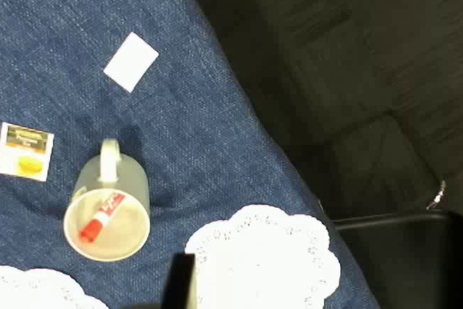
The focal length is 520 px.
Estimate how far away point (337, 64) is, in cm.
144.9
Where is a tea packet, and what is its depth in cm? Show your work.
Position in the image: (25, 151)
Edge pixels: (19, 177), (28, 128)
Size in pixels = sqrt((28 - 19)^2 + (177 - 128)^2) = 50 px
Real size: about 6.3 cm
Depth = focal length * real size / size in pixels = 520 * 6.3 / 50 = 65.5 cm
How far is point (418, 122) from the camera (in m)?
1.579
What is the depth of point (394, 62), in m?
1.478
